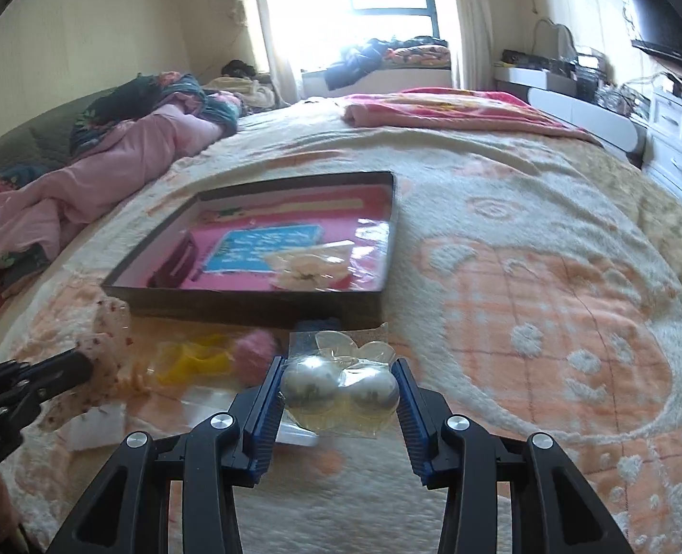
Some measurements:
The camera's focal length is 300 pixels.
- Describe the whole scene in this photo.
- A black two-fingered gripper holds a small clear packet with two shiny, pearl-like balls above a bed covered in a cream and peach patterned blanket. An open box with a pink interior and several small items lie on the bed, and part of another gripper is visible at the left. Behind them are rumpled bedding, a bright window with curtains, and white furniture with clutter on top.
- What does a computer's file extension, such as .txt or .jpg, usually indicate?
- It usually indicates what type of file it is.
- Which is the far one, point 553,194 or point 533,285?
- Point 553,194
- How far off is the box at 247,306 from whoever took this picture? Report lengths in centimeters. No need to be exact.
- 21cm
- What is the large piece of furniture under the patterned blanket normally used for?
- Sleeping or resting
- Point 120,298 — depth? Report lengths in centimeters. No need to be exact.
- 24cm
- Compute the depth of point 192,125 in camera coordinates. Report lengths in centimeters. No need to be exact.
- 83cm
